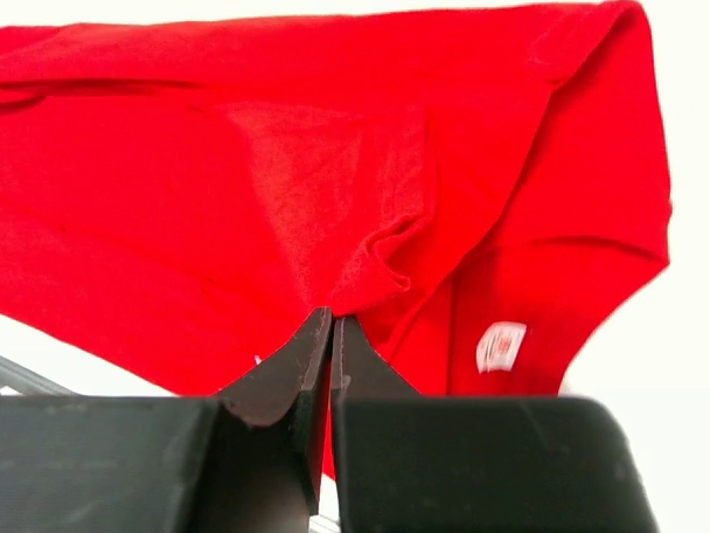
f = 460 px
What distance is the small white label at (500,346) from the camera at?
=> The depth is 25 cm.
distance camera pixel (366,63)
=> That's 27 cm.
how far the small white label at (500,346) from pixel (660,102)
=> The distance is about 14 cm.
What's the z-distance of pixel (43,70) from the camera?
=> 38 cm, roughly.
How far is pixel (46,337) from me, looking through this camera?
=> Roughly 43 cm.
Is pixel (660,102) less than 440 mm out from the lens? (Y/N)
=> Y
